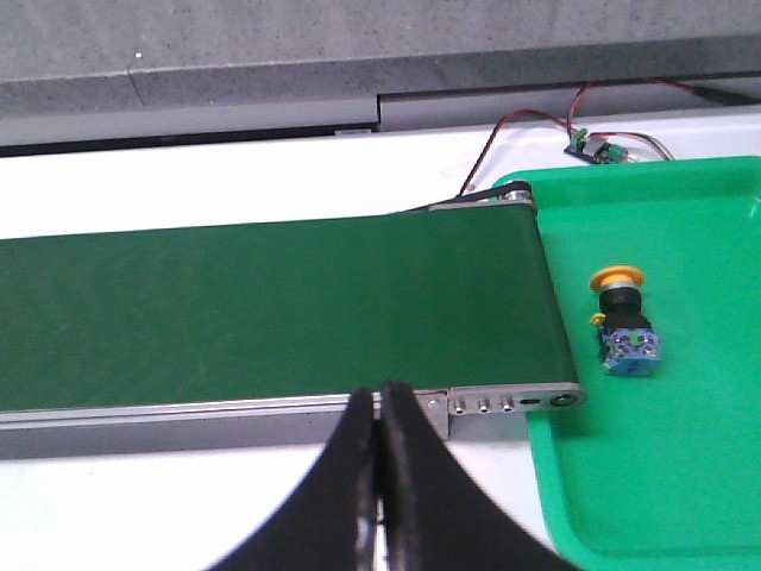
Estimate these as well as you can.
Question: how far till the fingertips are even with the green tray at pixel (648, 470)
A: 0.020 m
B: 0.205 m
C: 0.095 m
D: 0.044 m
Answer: B

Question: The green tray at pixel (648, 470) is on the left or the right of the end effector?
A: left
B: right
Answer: B

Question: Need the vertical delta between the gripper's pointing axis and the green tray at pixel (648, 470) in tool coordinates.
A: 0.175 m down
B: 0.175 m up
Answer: A

